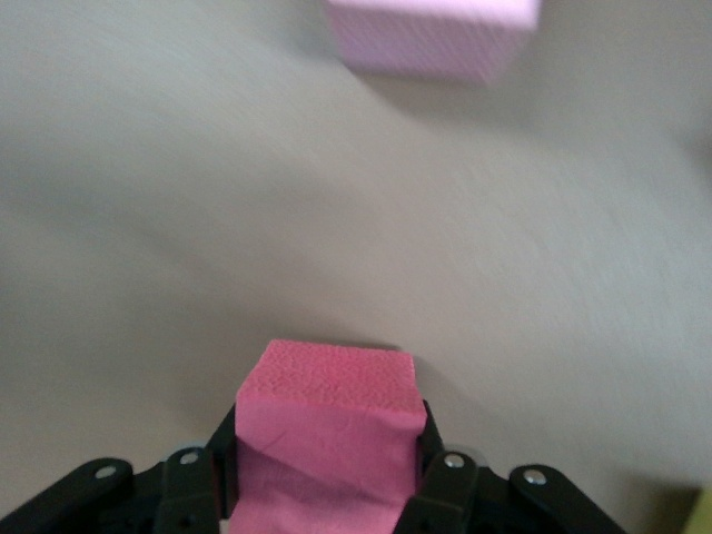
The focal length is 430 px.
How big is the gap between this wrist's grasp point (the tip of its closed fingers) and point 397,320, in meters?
0.055

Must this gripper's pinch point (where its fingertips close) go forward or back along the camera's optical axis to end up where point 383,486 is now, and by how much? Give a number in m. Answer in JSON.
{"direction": "back", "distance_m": 0.039}

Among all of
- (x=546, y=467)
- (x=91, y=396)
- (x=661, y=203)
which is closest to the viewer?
(x=546, y=467)

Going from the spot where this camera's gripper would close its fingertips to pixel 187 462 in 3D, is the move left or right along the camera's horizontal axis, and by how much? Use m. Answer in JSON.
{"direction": "left", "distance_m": 0.035}

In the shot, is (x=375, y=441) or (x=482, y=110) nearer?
(x=375, y=441)

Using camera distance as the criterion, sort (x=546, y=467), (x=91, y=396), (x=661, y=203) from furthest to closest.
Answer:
(x=91, y=396) → (x=661, y=203) → (x=546, y=467)

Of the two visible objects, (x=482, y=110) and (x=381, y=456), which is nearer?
(x=381, y=456)

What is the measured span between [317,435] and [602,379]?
0.134 m

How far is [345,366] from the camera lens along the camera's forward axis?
0.151 m

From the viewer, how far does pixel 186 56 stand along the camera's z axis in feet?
0.605

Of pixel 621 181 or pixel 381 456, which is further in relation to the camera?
pixel 621 181

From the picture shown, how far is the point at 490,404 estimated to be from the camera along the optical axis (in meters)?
0.192

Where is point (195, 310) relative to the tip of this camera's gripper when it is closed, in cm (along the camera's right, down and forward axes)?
(-6.5, -4.4, 3.4)

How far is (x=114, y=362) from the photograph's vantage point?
0.205 metres

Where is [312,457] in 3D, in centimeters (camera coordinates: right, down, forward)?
(-1.4, 5.4, 12.4)

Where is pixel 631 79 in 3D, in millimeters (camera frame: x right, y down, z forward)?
(109, -77, 171)

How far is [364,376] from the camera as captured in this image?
0.476ft

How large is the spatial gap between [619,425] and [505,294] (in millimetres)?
78

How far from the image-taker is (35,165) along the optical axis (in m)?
0.196

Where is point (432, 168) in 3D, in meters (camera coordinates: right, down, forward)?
(0.031, -0.044, 0.182)

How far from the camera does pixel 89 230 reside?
198mm

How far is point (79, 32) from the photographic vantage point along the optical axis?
187 mm

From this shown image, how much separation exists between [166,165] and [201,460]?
13.2 cm

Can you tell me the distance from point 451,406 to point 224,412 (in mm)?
106

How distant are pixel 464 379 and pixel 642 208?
0.103 metres

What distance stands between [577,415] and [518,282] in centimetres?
6.6

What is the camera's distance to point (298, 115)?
0.184 meters
